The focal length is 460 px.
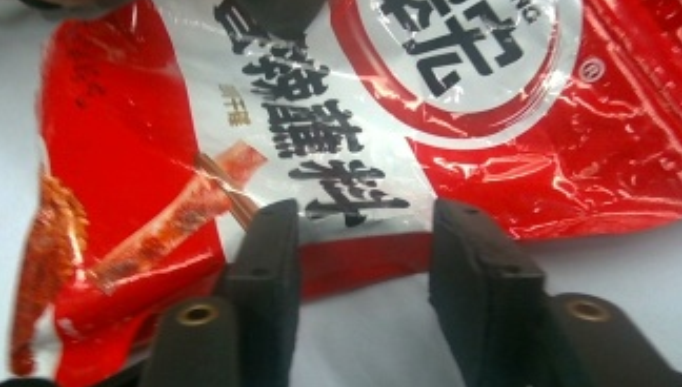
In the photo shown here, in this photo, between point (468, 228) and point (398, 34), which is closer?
point (468, 228)

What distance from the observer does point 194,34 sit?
0.14m

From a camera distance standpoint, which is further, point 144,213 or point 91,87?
point 91,87

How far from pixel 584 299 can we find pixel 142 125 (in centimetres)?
9.7

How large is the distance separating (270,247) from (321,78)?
0.207 ft

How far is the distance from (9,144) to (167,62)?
0.295ft

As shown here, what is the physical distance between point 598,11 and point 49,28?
0.23 metres

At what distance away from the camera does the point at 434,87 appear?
11.4 cm

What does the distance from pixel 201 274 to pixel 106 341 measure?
0.02 metres

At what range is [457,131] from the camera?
4.32 inches

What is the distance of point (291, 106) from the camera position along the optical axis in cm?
11.8

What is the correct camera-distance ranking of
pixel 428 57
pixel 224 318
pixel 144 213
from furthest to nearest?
1. pixel 428 57
2. pixel 144 213
3. pixel 224 318

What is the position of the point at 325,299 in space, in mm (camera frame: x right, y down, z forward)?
(-4, 26, 112)

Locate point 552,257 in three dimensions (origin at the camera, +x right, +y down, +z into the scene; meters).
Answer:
(0.047, 0.014, 0.102)

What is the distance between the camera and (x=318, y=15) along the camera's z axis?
12.7cm

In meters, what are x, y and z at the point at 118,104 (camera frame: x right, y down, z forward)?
(-0.056, -0.023, 0.114)

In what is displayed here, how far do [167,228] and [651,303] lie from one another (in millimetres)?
110

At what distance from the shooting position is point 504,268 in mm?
68

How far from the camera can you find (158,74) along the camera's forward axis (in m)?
0.13

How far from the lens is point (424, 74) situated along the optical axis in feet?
0.38

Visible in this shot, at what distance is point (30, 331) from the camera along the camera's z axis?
8.0 centimetres

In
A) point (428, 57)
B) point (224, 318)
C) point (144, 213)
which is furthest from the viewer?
point (428, 57)

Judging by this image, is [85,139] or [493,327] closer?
[493,327]
